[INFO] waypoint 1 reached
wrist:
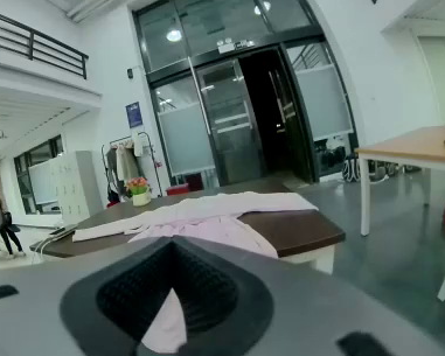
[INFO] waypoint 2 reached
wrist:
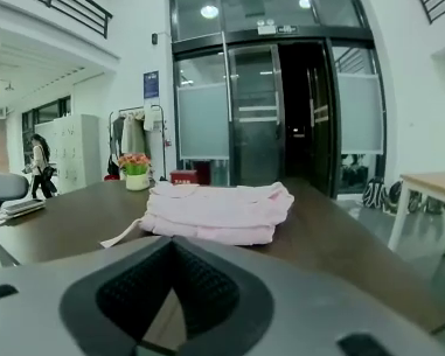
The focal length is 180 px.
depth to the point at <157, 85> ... 8.0 ft
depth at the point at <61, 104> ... 10.1 ft
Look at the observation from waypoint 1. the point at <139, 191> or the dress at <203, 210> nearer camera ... the dress at <203, 210>
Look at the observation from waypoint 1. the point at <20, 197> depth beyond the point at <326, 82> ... 2.8 ft
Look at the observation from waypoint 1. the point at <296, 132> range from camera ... 10.5 ft
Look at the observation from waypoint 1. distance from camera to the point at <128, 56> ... 8.3 ft
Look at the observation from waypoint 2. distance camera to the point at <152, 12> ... 7.0 ft
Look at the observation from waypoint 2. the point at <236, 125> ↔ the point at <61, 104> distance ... 14.8 ft
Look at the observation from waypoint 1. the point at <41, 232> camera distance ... 10.6 ft
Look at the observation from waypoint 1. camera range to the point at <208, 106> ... 9.8 ft
